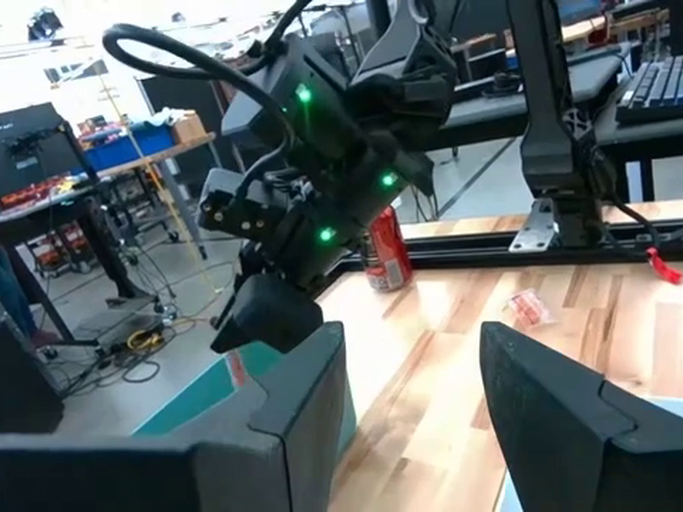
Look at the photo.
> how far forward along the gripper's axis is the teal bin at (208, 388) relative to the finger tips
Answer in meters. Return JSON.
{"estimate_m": 0.271}
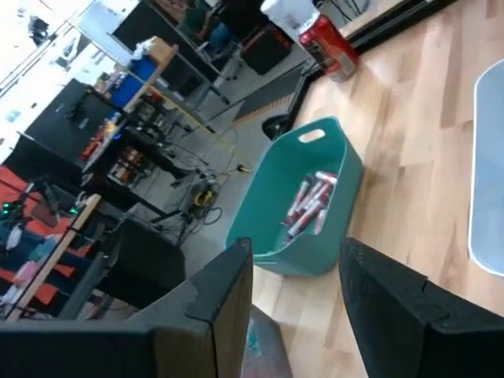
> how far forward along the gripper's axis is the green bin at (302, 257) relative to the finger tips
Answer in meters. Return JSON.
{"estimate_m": 0.226}
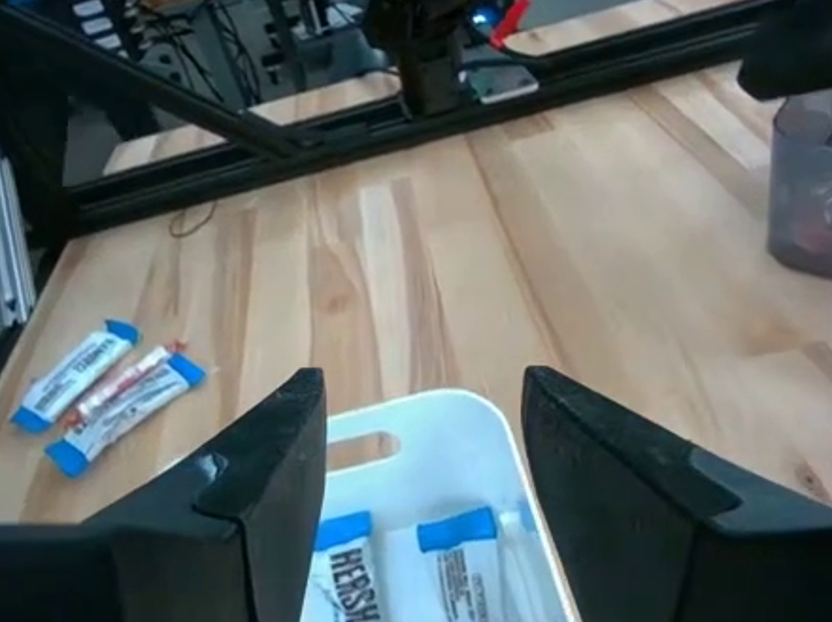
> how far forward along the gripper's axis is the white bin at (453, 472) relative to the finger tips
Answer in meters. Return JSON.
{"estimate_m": 0.111}
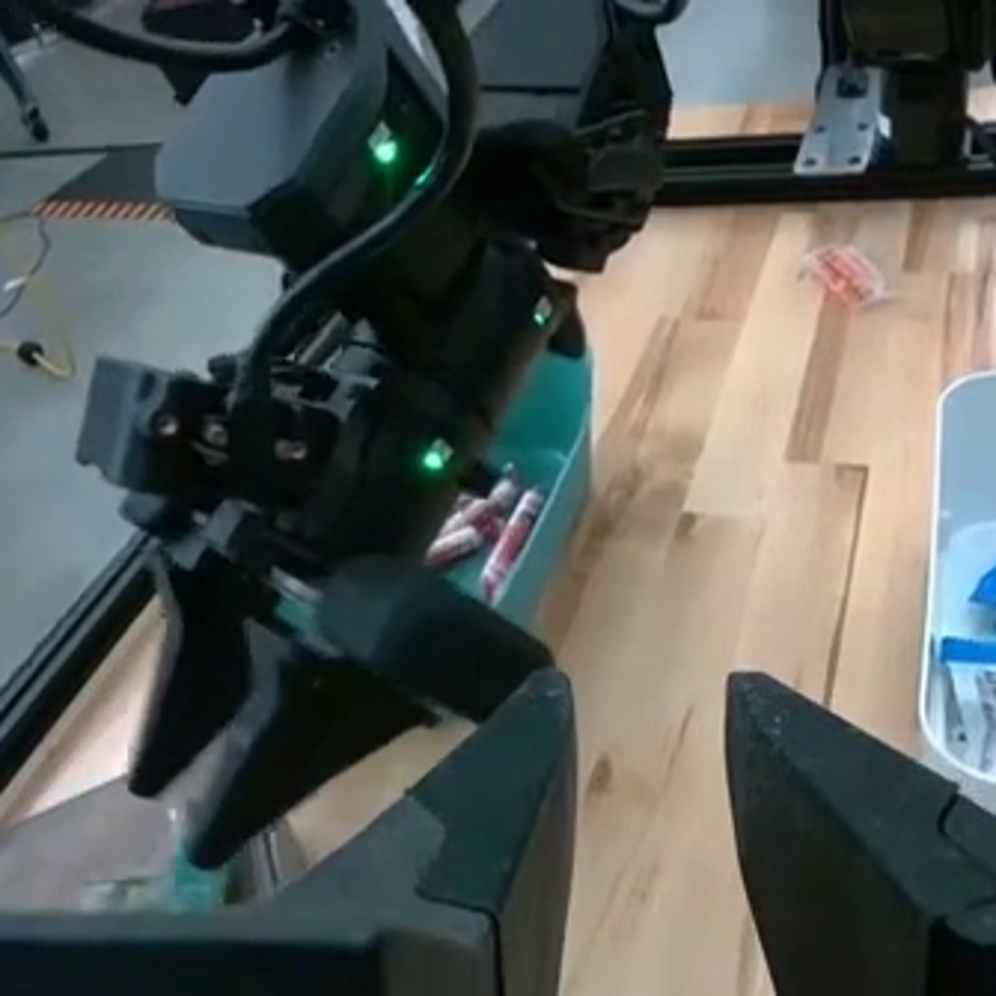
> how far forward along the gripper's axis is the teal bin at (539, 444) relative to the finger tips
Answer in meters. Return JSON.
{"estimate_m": 0.418}
